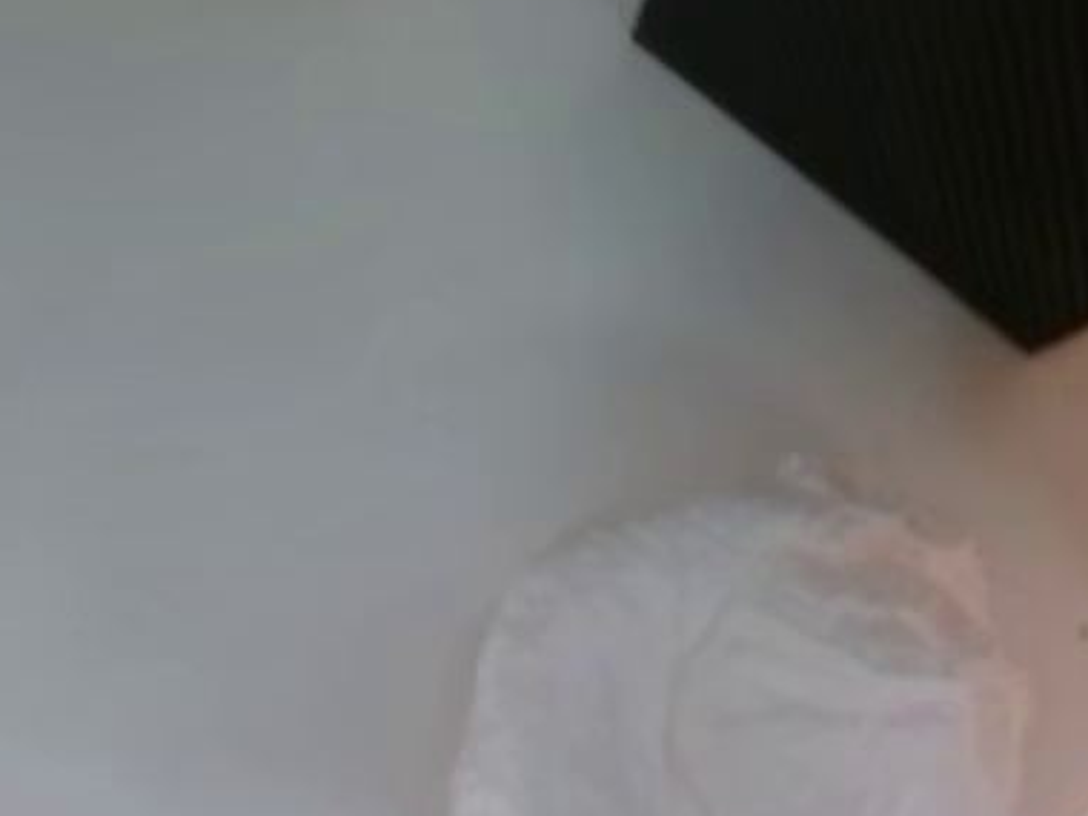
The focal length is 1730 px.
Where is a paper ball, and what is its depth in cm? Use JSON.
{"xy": [725, 688], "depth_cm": 23.0}
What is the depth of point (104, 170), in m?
0.251
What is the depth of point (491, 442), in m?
0.239
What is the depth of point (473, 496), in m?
0.237
